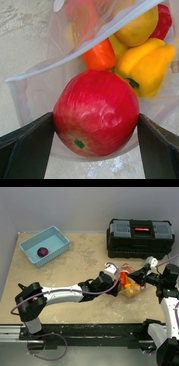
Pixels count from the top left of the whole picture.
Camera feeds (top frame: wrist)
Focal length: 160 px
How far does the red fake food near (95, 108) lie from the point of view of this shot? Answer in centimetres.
about 11.5 cm
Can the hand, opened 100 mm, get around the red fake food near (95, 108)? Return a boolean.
true
